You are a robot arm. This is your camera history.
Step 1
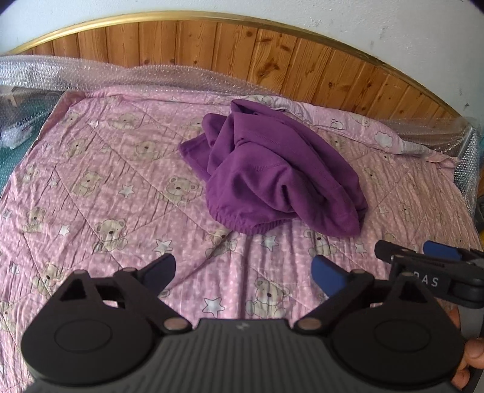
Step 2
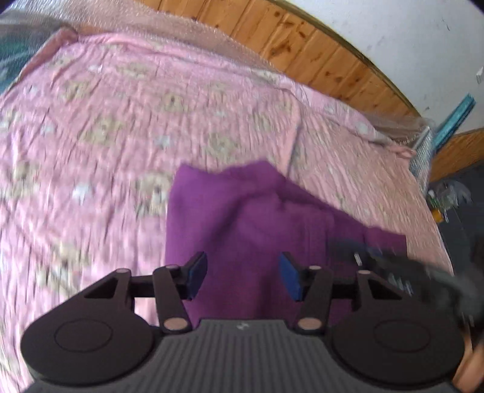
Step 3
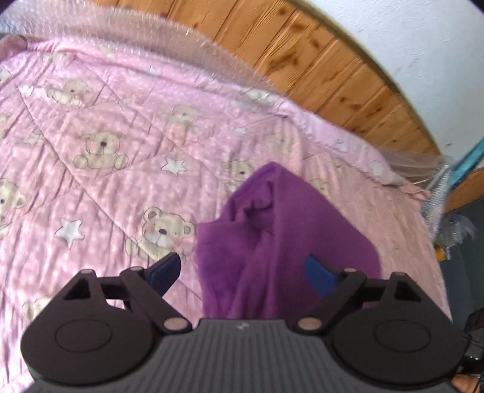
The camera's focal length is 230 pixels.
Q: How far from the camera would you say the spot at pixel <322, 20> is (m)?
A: About 0.273 metres from the camera.
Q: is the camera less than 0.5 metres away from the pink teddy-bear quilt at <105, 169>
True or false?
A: true
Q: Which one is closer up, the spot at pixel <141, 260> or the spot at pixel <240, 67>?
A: The spot at pixel <141, 260> is closest.
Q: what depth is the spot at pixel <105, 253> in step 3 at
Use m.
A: 0.156 metres from the camera.
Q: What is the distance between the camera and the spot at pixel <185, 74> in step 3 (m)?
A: Estimated at 0.301 metres.
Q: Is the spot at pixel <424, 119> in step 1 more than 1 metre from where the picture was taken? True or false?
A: false
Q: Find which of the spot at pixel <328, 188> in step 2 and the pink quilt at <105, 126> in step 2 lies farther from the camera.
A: The spot at pixel <328, 188> in step 2.
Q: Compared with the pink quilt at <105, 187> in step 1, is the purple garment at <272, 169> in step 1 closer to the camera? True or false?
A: true
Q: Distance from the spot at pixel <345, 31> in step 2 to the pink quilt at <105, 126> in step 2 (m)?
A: My estimate is 0.603 metres.
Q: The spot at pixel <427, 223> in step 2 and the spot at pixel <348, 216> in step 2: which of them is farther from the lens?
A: The spot at pixel <427, 223> in step 2, by depth.
